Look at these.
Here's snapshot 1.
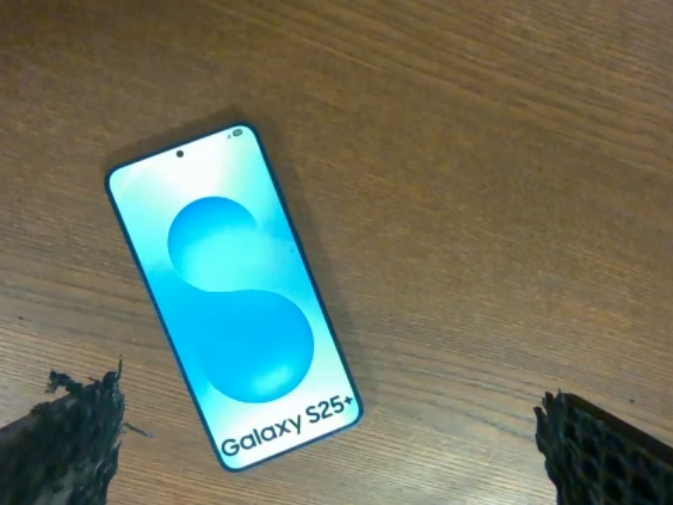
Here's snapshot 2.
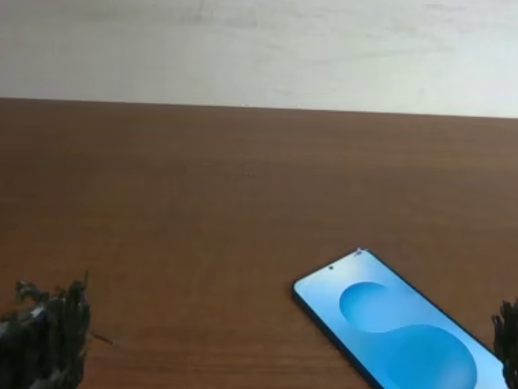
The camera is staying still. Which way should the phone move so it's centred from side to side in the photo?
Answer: left
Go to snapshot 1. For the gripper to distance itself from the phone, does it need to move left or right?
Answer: right
